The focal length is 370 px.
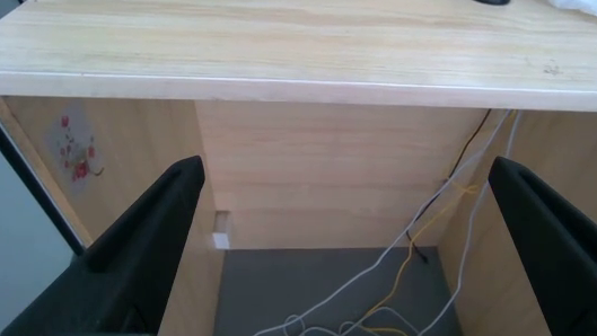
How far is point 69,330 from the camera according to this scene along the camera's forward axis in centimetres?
6.8

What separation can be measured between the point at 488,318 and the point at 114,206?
921 mm

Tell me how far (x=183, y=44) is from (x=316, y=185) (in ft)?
2.41

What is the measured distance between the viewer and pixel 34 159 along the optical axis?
0.34 metres

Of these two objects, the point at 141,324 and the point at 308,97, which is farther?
the point at 308,97

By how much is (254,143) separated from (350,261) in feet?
1.73

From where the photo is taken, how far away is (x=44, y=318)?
2.76 inches

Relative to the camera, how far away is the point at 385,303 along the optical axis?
1.09 m

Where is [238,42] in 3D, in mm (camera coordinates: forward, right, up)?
(308, -49, 102)

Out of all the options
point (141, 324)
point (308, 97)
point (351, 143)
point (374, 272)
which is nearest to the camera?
point (141, 324)

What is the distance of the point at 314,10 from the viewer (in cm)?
35.4

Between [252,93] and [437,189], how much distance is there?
87.5 cm

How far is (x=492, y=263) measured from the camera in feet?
2.96

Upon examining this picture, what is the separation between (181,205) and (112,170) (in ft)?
1.29

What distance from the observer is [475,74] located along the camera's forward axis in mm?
288

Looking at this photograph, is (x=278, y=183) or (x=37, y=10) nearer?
(x=37, y=10)

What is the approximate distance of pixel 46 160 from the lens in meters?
0.35

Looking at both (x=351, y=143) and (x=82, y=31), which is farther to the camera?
(x=351, y=143)

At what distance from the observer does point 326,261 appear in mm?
1171

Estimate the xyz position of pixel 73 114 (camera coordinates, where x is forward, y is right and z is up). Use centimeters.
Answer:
(38.2, -22.5, 5.3)

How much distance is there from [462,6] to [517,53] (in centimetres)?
9.4

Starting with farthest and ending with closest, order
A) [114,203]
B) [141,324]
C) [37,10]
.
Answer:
[114,203], [37,10], [141,324]

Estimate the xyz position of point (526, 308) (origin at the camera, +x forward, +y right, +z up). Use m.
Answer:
(0.776, 0.506, -0.313)
